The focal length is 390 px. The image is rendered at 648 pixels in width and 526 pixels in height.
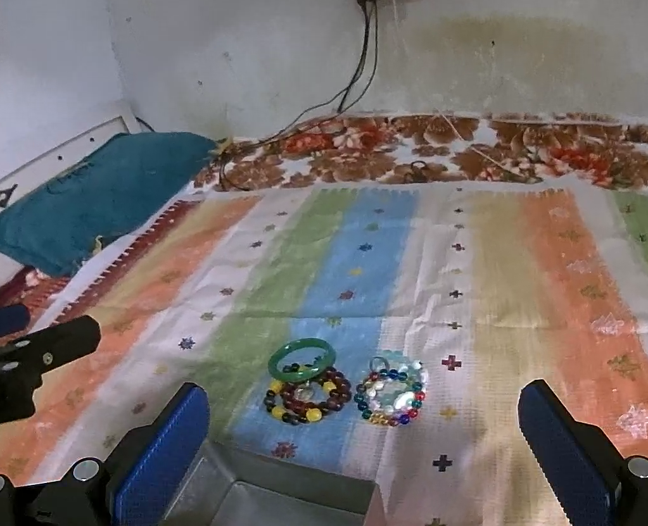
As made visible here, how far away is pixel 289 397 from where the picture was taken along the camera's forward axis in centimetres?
37.7

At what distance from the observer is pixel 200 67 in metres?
1.084

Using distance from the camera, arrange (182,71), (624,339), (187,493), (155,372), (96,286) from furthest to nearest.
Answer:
(182,71), (96,286), (155,372), (624,339), (187,493)

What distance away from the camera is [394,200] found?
71.7 cm

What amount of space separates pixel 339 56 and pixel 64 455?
1.037 m

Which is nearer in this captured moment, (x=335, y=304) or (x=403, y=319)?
(x=403, y=319)

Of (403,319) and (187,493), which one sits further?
(403,319)

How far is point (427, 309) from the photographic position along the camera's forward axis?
0.445 meters

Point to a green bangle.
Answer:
(303, 360)

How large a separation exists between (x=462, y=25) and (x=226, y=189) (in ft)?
2.390

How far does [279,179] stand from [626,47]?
0.968 m

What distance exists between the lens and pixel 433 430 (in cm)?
30.8

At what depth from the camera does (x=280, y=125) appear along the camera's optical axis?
1.107 m

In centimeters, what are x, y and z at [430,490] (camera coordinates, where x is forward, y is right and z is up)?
(25.8, 7.9, -17.8)

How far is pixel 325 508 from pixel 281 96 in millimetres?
1051

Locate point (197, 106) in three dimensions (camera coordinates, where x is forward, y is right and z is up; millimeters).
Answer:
(1158, -421, 509)

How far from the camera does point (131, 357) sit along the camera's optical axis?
1.531ft

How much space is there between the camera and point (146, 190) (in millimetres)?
906
